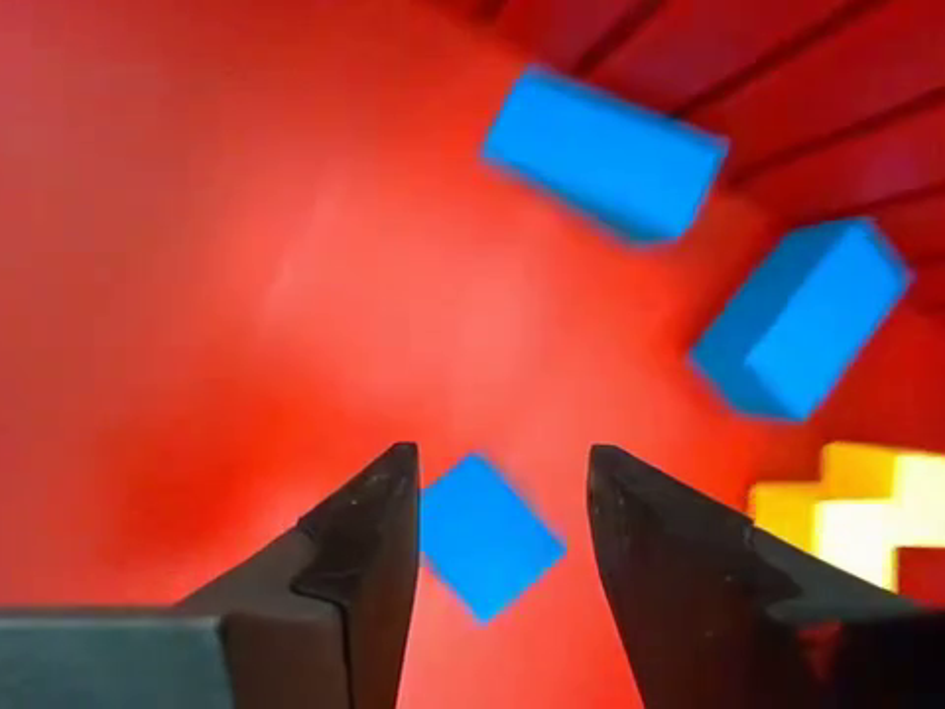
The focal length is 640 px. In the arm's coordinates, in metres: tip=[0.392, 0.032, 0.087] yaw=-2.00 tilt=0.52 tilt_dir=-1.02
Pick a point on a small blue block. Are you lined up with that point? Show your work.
Small blue block: at (483, 536)
Spot straight below the gripper: (396, 445)
Offset right in the picture ≈ 0.020 m
Offset up in the picture ≈ -0.024 m
Picture right, in the arm's axes = (cos(yaw), sin(yaw)) = (cos(-2.00), sin(-2.00)) = (-0.416, -0.909)
Picture up, in the arm's axes = (-sin(yaw), cos(yaw)) = (0.909, -0.416)
Move = offset right × picture right + offset up × picture up = 0.020 × (-0.416, -0.909) + (-0.024) × (0.909, -0.416) = (-0.030, -0.008) m
New position = tip + move = (0.392, 0.032) + (-0.030, -0.008) = (0.362, 0.024) m
Distance to move = √((-0.030)² + (-0.008)²) = 0.031 m
Lined up (within 0.02 m)? 0.031 ≥ 0.02, so no
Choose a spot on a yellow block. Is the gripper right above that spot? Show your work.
Yellow block: at (851, 516)
Spot straight below the gripper: (396, 445)
Offset right in the picture ≈ 0.138 m
Offset up in the picture ≈ -0.024 m
Picture right, in the arm's axes = (cos(yaw), sin(yaw)) = (cos(-2.00), sin(-2.00)) = (-0.416, -0.909)
Picture up, in the arm's axes = (-sin(yaw), cos(yaw)) = (0.909, -0.416)
Move = offset right × picture right + offset up × picture up = 0.138 × (-0.416, -0.909) + (-0.024) × (0.909, -0.416) = (-0.079, -0.115) m
New position = tip + move = (0.392, 0.032) + (-0.079, -0.115) = (0.313, -0.083) m
Distance to move = √((-0.079)² + (-0.115)²) = 0.140 m
Lined up (within 0.02 m)? 0.140 ≥ 0.02, so no
